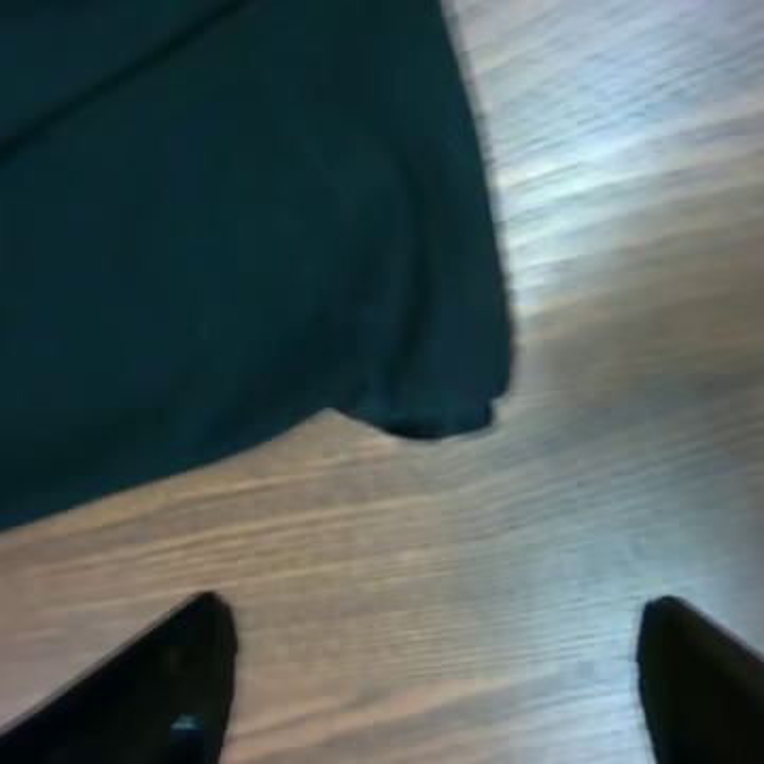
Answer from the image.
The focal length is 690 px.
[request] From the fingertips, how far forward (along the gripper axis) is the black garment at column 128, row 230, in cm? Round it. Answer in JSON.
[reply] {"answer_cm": 17}
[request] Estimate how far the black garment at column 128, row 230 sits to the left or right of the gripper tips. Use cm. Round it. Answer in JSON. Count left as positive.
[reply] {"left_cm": 11}
